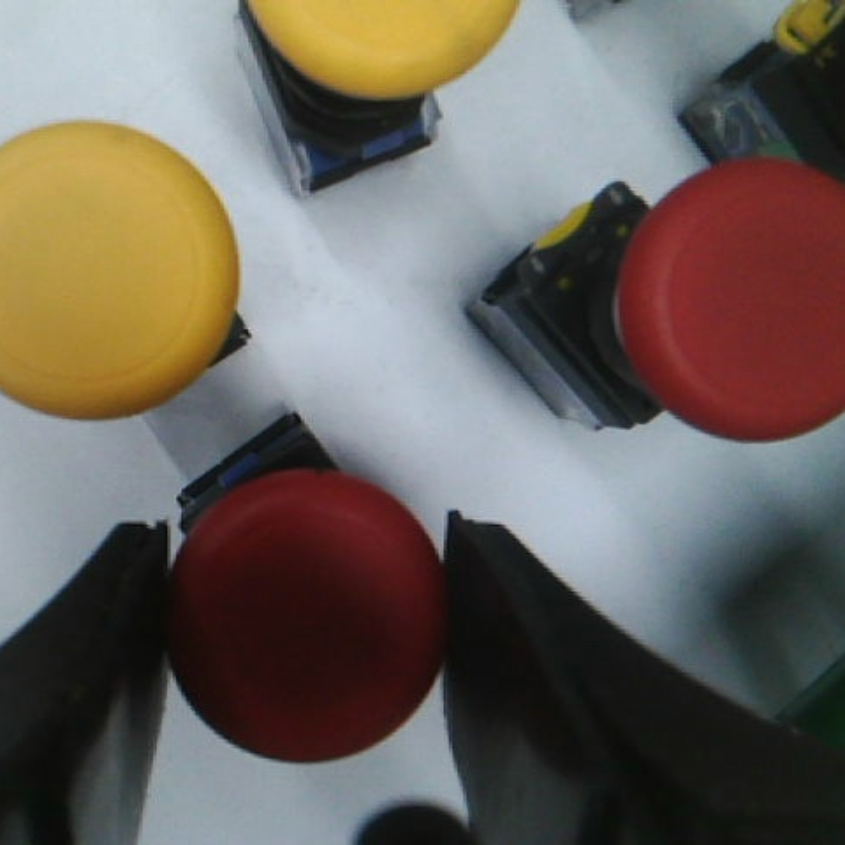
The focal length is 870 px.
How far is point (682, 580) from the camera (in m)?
0.20
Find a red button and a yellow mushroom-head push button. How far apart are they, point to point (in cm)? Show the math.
Red button: at (307, 624), depth: about 11.0 cm
Yellow mushroom-head push button: at (345, 71), depth: about 11.5 cm
Offset across the image: about 7.2 cm
Depth offset = 11.5 - 11.0 = 0.5 cm
Distance = sqrt(offset across the image^2 + depth offset^2) = sqrt(7.2^2 + 0.5^2) = 7.2 cm
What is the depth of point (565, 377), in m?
0.17
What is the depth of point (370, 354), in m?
0.19
